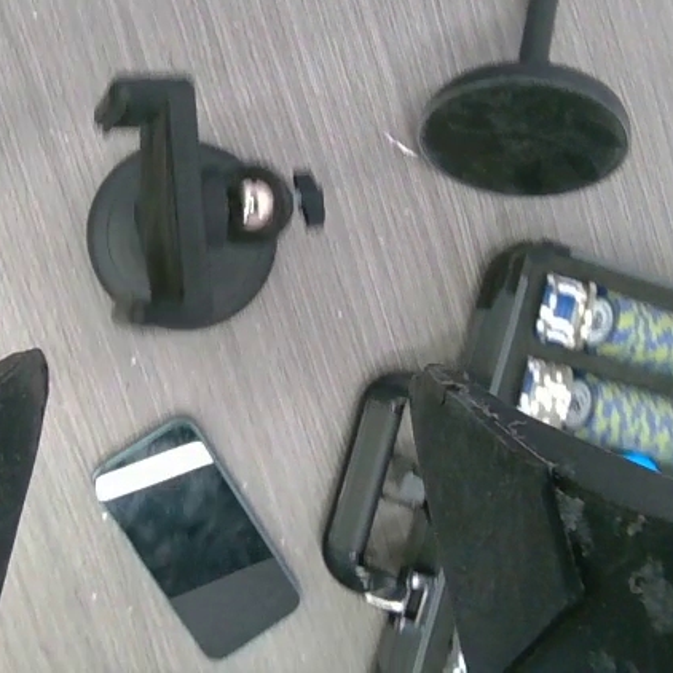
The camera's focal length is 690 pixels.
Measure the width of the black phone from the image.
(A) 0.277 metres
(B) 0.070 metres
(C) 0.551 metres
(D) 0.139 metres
B
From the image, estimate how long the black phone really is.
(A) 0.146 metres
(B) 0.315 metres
A
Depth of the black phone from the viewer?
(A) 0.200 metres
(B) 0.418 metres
B
